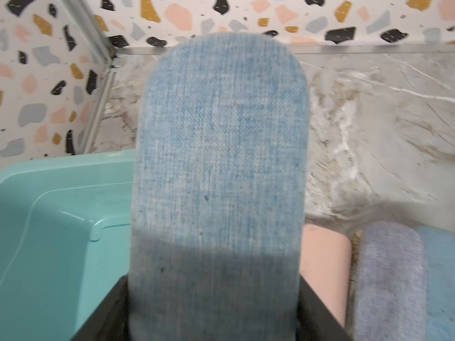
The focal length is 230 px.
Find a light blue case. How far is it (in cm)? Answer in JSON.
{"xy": [222, 153], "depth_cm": 7.0}
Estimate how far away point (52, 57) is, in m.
0.435
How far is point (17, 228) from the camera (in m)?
0.264
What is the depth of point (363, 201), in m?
0.354
